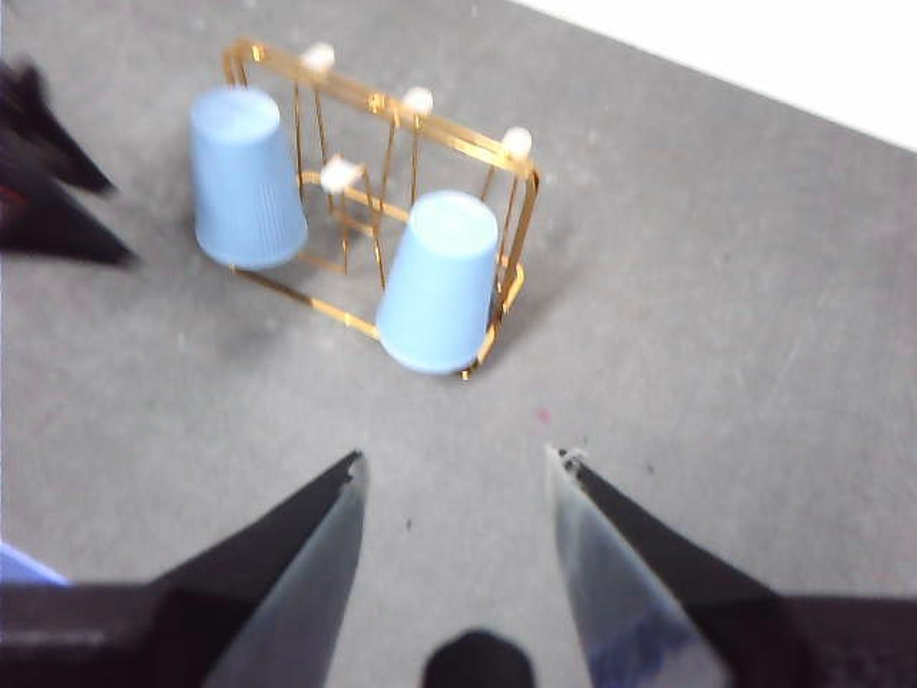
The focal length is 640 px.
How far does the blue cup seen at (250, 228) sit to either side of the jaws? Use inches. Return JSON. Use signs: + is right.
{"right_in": -6.1}
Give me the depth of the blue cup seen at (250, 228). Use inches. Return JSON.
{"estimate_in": 18.1}
